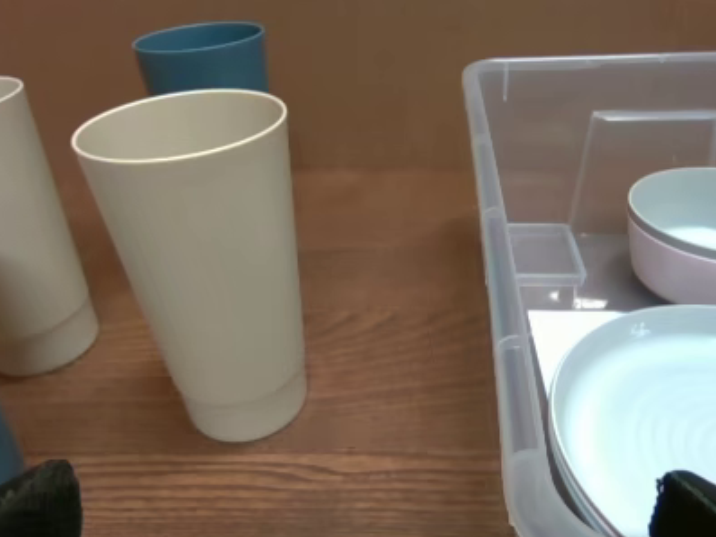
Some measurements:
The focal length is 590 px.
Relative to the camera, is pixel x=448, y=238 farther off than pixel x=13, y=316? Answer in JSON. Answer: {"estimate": true}
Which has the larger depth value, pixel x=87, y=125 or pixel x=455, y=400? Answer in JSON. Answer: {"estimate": "pixel x=455, y=400"}
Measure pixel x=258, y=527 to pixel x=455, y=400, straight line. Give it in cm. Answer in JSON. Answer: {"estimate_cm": 12.5}
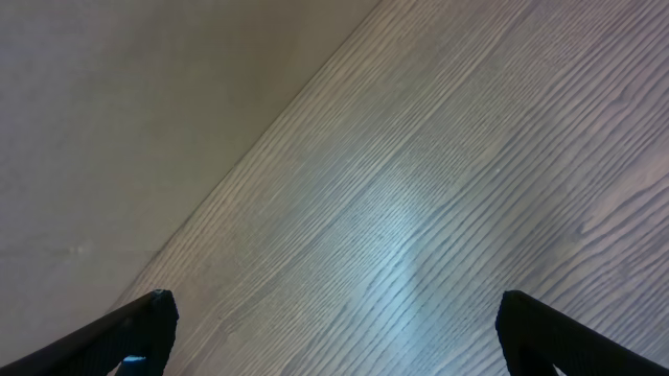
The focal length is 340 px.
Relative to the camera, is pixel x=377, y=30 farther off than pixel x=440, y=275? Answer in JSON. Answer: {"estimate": true}
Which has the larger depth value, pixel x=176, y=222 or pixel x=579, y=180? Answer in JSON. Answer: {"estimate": "pixel x=176, y=222"}
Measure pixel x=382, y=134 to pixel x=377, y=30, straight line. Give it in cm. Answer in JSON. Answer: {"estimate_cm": 15.3}
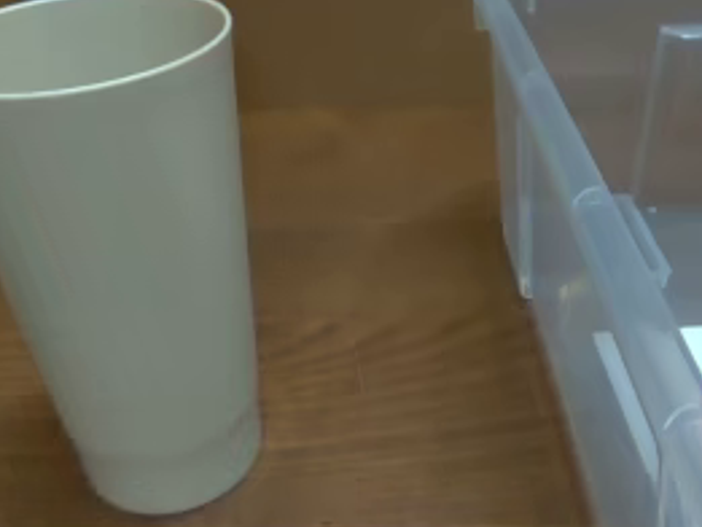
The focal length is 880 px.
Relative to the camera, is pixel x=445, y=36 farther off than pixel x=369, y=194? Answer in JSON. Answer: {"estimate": true}
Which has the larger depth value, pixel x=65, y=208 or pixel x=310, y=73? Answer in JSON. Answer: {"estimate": "pixel x=310, y=73"}
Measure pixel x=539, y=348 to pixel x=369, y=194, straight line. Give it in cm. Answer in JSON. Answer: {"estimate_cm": 16.4}
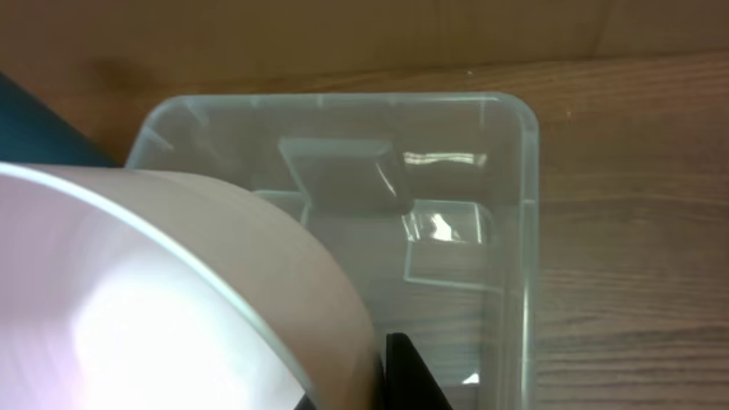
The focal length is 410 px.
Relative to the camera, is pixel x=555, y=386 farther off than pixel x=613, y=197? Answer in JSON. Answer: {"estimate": false}
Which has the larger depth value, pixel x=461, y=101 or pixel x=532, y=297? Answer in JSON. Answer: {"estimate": "pixel x=461, y=101"}
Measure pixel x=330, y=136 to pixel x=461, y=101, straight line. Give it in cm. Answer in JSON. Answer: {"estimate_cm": 10.2}
